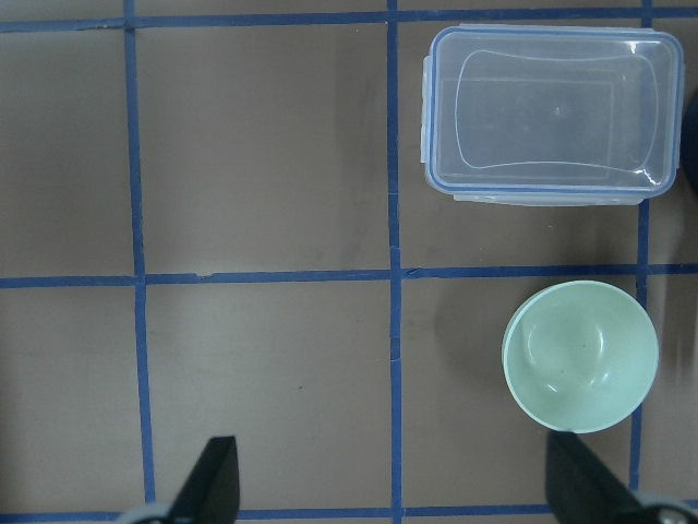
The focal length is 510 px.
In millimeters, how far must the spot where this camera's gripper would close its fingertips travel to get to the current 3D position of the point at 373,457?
363

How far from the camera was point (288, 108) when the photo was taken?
471 mm

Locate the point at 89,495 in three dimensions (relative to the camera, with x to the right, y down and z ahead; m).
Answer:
(-0.259, 0.231, 0.500)

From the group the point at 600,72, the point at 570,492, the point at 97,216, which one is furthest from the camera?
the point at 97,216

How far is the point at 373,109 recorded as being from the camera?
1.546ft

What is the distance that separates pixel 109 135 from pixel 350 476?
399 millimetres

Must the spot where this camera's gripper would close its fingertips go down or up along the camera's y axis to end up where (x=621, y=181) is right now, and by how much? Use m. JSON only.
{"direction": "up", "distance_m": 0.121}

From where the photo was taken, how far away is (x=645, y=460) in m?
0.500

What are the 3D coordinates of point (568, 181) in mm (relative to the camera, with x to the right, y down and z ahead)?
(171, -63, 399)

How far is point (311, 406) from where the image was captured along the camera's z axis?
0.493 m

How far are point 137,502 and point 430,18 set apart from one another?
54.3 centimetres

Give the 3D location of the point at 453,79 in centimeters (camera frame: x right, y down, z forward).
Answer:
(7.8, -14.1, 39.1)

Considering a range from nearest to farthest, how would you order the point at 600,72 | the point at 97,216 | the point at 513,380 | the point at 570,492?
the point at 570,492, the point at 600,72, the point at 513,380, the point at 97,216

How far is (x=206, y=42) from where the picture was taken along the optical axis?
0.466 meters

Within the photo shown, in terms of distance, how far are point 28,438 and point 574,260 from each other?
55.7 cm

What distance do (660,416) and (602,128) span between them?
0.968ft

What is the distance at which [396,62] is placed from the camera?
1.535 ft

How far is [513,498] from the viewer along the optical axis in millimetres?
502

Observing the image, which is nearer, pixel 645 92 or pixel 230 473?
pixel 230 473

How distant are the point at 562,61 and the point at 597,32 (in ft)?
0.107

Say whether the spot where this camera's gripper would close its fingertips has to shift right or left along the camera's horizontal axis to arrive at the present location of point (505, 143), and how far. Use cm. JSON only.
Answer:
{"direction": "right", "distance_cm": 10.9}

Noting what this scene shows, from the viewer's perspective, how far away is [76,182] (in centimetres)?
47.5

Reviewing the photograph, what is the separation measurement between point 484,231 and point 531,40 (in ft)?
0.554

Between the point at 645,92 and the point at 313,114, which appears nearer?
the point at 645,92

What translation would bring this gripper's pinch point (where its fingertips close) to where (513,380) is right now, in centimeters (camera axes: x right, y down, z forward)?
(13.1, 4.7, 28.7)

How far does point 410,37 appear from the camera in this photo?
0.466 m

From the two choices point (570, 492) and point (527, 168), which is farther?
point (527, 168)
